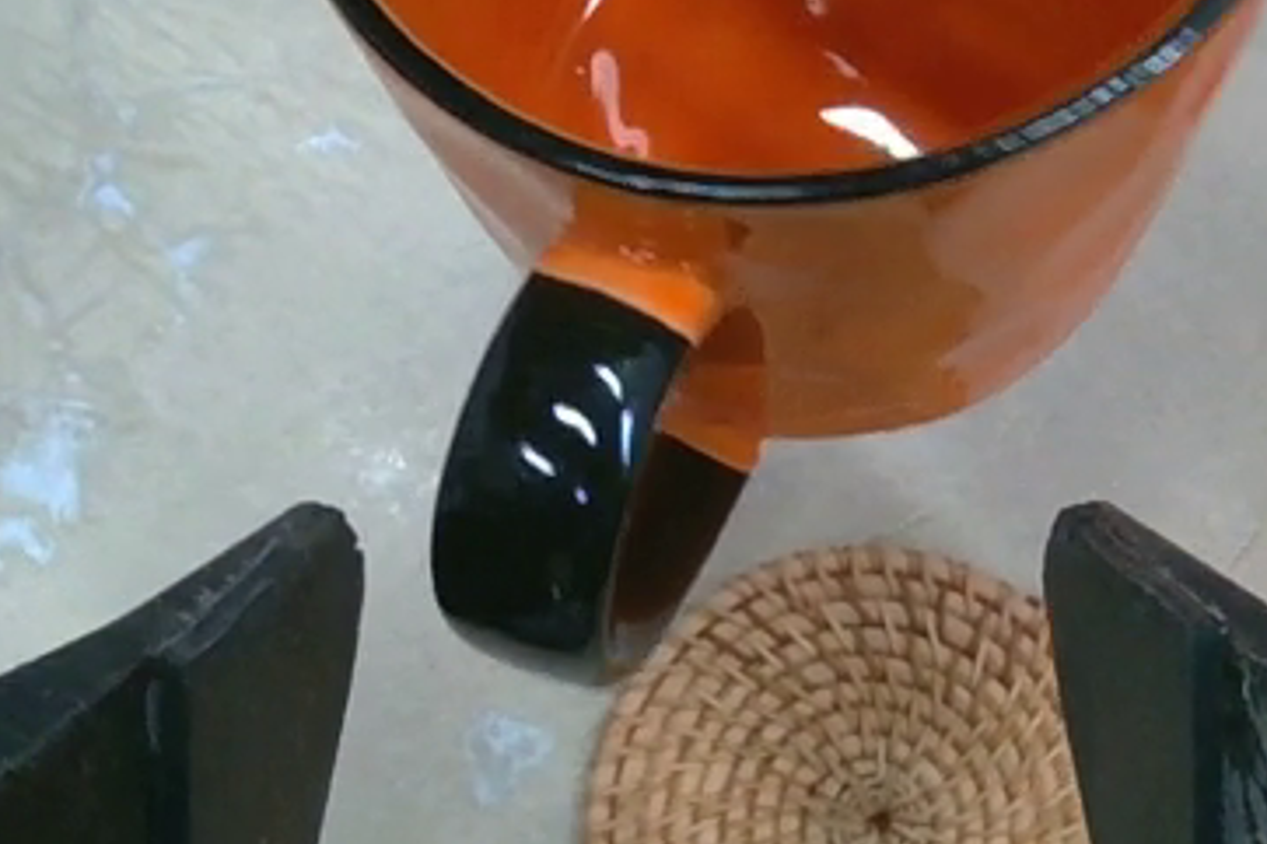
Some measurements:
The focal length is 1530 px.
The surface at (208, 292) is 0.000 meters above the work surface.
